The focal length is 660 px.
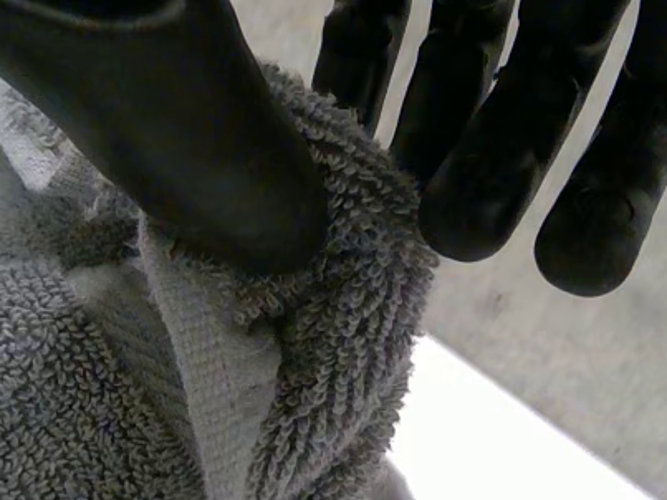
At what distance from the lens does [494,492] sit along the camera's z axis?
1.547 ft

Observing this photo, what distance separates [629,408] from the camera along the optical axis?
0.624 meters

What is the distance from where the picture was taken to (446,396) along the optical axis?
0.589 m

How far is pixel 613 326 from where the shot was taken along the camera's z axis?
62.7 centimetres

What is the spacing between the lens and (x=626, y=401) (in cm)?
62.4

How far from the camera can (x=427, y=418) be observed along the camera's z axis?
1.741 ft

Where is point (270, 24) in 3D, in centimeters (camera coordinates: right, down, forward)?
(-7.0, -25.7, 77.4)

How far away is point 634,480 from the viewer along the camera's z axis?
623 mm

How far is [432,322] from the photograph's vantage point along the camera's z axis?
70.8 centimetres

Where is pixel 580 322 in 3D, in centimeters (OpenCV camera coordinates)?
(25.0, 7.3, 64.1)

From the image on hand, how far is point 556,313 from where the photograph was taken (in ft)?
2.135
